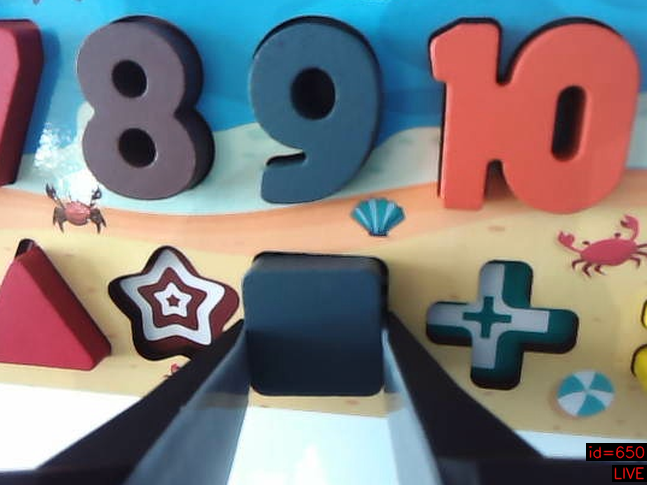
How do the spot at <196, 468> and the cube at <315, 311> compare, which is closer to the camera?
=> the spot at <196, 468>
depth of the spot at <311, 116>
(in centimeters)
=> around 12 cm
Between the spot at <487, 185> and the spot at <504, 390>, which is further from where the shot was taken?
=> the spot at <504, 390>
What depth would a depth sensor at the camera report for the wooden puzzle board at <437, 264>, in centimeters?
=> around 14 cm
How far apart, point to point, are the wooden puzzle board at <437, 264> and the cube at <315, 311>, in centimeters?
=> around 4 cm
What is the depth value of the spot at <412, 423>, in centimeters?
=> around 8 cm
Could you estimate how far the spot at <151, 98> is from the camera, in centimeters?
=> around 13 cm
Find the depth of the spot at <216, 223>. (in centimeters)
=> around 14 cm
